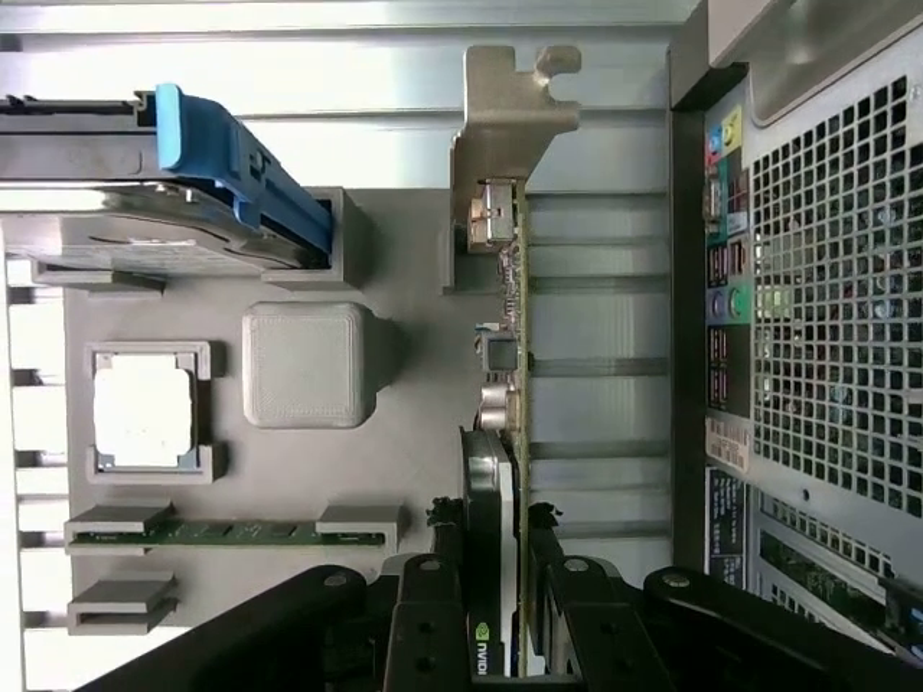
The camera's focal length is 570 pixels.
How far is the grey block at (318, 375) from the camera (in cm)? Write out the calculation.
Actual size ≈ 2.9 cm
Endpoints: (318, 302), (318, 428)
Apparent size = 428 - 302 = 126 px
Distance = focal length * actual size / apparent size = 570 * 2.9 / 126 = 13.1 cm
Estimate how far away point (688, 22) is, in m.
0.234
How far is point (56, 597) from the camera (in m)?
0.279
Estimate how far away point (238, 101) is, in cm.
26.9
